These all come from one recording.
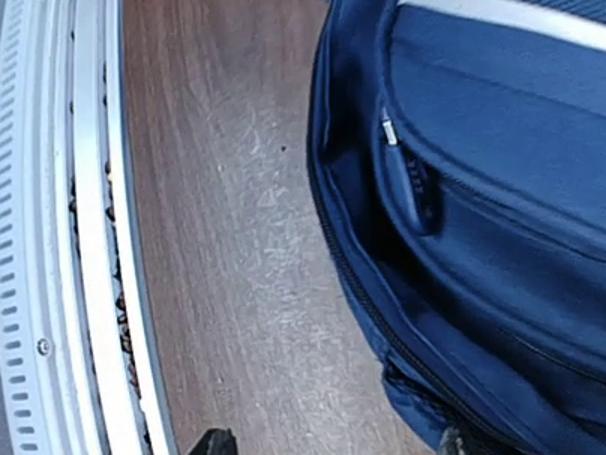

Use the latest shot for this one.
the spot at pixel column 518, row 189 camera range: 0.124 meters.
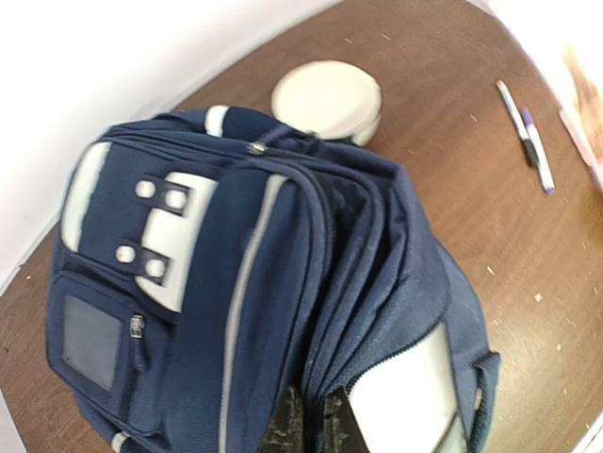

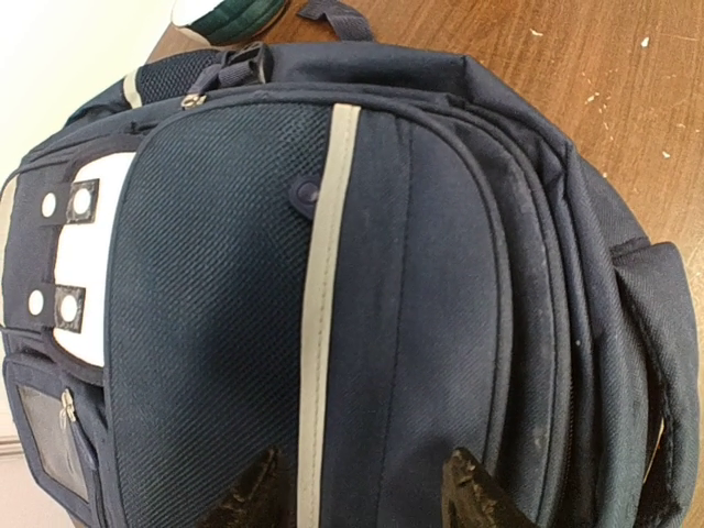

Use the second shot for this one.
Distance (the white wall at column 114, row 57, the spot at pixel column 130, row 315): 0.327 meters.
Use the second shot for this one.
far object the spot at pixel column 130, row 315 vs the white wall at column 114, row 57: The white wall at column 114, row 57.
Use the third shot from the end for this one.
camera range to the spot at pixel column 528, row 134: 0.125 meters.
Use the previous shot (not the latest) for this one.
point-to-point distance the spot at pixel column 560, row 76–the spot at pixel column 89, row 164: 0.659 meters.
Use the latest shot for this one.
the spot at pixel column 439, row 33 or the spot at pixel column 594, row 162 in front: The spot at pixel column 594, row 162.
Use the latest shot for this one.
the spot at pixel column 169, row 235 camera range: 0.140 meters.
